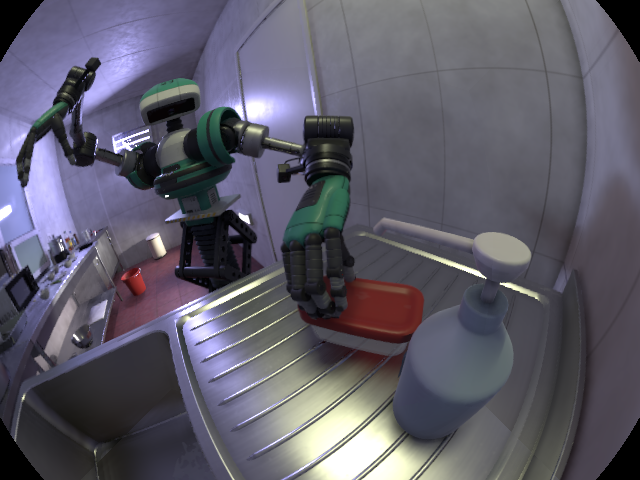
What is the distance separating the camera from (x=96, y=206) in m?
2.139

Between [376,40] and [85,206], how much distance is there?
162.22 inches

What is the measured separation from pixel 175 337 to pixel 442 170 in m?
0.756

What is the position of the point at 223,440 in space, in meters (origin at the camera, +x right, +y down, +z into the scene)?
(-0.116, 0.241, 0.168)

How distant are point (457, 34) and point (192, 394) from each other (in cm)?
91.6

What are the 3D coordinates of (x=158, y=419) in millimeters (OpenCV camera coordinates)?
(-446, 496, 344)

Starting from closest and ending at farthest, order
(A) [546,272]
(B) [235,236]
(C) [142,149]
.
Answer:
(A) [546,272]
(C) [142,149]
(B) [235,236]

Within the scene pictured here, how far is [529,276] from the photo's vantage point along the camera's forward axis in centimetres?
40.6

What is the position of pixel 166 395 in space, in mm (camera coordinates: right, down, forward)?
(-387, 392, 360)

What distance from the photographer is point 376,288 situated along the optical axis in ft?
1.010

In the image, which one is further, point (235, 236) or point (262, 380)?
point (235, 236)

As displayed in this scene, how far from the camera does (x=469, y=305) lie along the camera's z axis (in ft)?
0.362

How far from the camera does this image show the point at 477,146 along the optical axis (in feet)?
1.403

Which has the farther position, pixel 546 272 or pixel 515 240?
pixel 546 272

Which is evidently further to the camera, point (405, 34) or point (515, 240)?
point (405, 34)

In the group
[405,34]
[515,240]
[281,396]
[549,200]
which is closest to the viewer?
[515,240]

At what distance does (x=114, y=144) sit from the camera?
2.045 metres

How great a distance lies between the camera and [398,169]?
657 mm

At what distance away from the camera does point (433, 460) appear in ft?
0.401

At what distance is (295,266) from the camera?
21.8cm

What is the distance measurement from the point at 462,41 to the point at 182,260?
1.159 metres

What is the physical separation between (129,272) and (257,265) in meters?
1.746

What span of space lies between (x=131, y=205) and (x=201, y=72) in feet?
7.370
